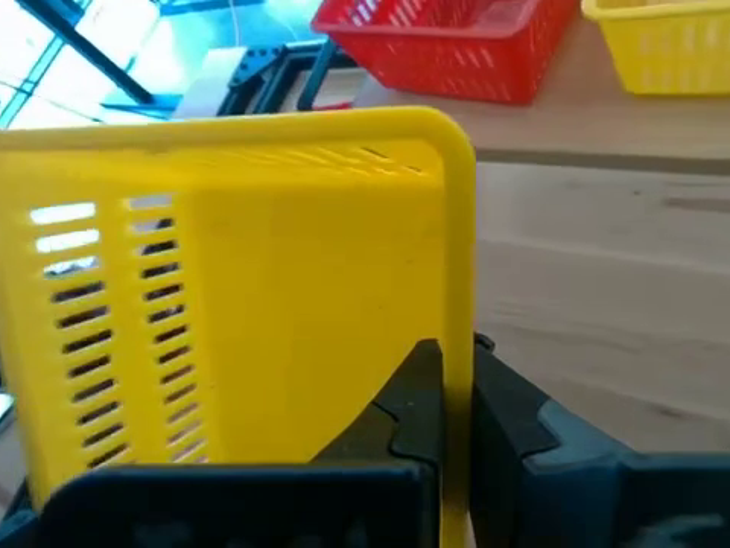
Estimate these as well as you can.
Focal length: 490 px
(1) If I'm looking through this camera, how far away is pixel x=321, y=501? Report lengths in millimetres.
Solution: It's roughly 36 mm from the lens.
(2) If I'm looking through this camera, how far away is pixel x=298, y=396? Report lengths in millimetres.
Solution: It's roughly 172 mm from the lens.
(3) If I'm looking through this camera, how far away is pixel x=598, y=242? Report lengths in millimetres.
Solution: It's roughly 341 mm from the lens.
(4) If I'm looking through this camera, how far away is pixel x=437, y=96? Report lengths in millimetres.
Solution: It's roughly 264 mm from the lens.
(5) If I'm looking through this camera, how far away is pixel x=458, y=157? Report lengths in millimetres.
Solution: It's roughly 72 mm from the lens.
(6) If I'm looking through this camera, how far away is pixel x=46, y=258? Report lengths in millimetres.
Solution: It's roughly 135 mm from the lens.
